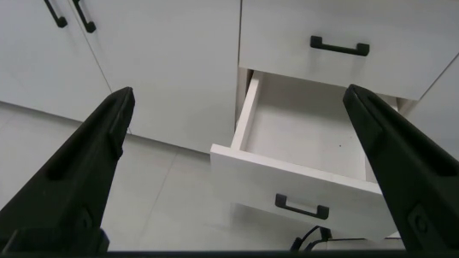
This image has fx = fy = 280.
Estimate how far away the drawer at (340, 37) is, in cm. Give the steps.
Real size ≈ 37.4 cm
Edge pixels: (242, 25), (457, 53)
Size in the image = sqrt((457 - 242)^2 + (53 - 25)^2) = 217 px
Distance = focal length * real size / size in the image = 280 * 37.4 / 217 = 48.3 cm
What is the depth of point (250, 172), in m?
0.499
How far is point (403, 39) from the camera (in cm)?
47.9
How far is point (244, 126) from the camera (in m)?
0.576
